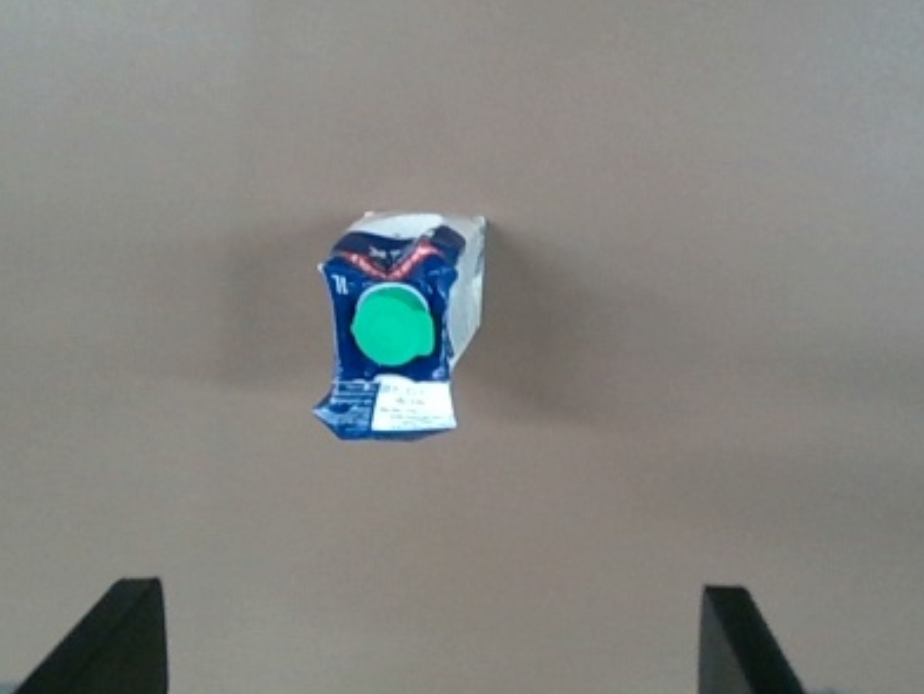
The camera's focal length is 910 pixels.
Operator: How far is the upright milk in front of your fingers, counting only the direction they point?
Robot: 21.7 cm.
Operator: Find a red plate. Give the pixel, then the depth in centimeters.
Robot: I don't see a red plate.
